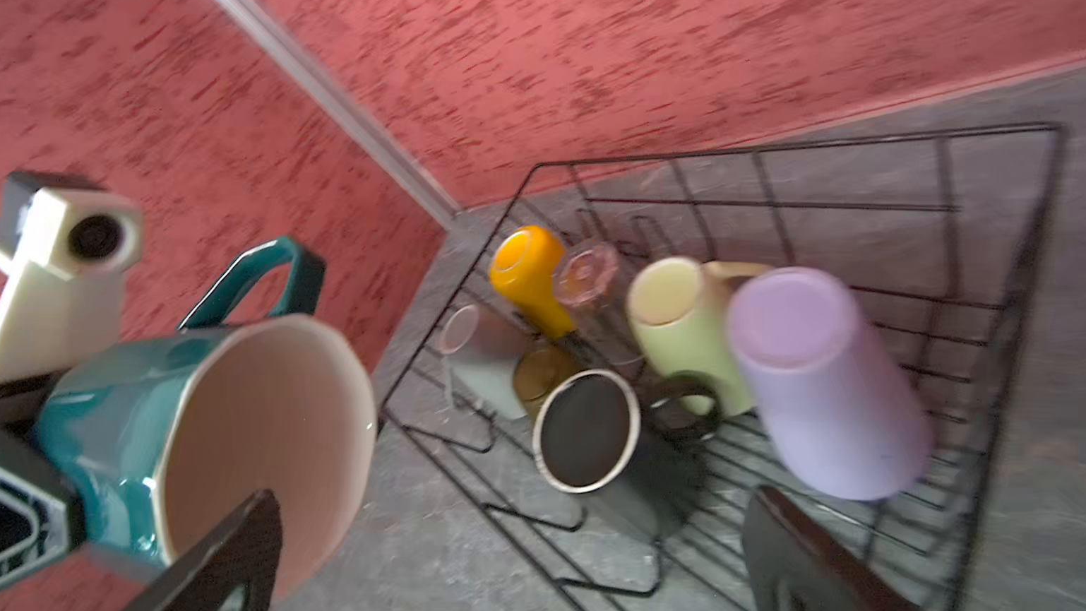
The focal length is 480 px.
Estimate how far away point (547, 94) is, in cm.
65.4
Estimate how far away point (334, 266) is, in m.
0.83
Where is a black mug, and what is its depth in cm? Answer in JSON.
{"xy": [588, 430], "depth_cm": 31.9}
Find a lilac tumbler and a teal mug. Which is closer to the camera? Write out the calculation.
Lilac tumbler: at (826, 391), depth ≈ 23.3 cm
Teal mug: at (129, 419), depth ≈ 13.7 cm
Comparison: 13.7 < 23.3
Closer to the camera: teal mug
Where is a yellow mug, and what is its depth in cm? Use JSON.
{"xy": [528, 273], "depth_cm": 47.3}
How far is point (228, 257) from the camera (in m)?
0.72
